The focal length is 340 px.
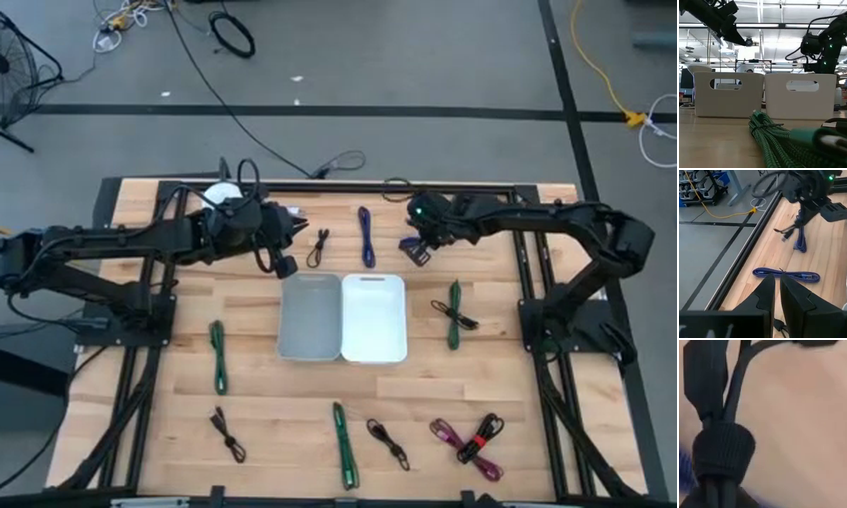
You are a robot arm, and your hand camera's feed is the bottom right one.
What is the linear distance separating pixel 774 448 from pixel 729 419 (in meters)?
0.067

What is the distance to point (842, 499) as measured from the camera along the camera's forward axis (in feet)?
0.608

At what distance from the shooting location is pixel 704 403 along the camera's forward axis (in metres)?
0.109

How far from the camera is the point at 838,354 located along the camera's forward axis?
0.631 feet

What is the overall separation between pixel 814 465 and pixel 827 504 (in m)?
0.021

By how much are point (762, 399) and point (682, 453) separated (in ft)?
0.165

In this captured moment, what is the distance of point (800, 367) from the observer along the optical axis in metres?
0.183

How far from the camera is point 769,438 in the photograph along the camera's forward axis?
0.173 m

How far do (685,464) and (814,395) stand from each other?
0.077 meters

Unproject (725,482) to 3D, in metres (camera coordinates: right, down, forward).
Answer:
(-0.011, 0.017, 0.097)

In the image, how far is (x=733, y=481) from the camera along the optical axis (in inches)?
3.88

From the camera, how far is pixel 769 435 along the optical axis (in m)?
0.173

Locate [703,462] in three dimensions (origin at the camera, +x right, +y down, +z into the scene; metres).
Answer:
(-0.017, 0.011, 0.099)

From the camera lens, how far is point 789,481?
0.573ft

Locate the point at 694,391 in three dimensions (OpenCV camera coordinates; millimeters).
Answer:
(-23, -11, 113)

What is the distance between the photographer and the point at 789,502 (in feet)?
0.570
